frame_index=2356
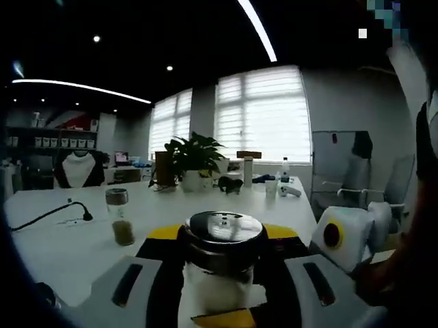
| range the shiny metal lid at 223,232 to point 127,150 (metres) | 5.5 |
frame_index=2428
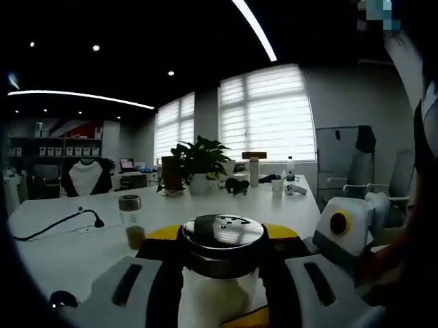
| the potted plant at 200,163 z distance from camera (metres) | 0.9 |
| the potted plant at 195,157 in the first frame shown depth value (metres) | 0.9 |
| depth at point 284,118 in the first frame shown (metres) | 2.1 |
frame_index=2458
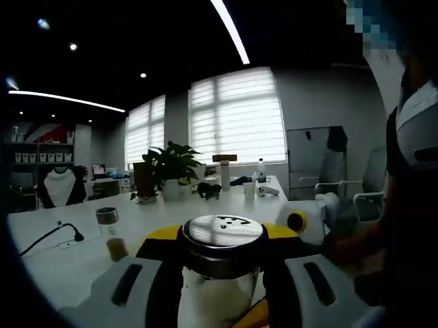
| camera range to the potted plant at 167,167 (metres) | 0.8 |
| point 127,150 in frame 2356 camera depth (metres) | 4.4 |
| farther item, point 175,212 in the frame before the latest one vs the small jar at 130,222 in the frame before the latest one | point 175,212 in the frame before the latest one |
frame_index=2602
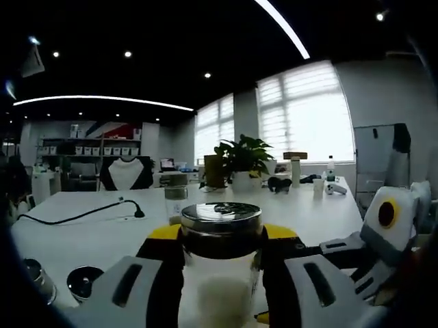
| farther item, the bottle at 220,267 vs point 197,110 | point 197,110 |
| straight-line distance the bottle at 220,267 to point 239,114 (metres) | 3.2 |
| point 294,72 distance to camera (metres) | 2.0 |
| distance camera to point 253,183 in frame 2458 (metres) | 0.8 |
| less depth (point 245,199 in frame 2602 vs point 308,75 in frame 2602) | point 245,199 in frame 2602 |
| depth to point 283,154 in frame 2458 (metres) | 2.1 |
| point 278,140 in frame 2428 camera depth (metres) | 2.2 |
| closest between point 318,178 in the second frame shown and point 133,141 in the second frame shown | point 318,178 in the second frame shown |
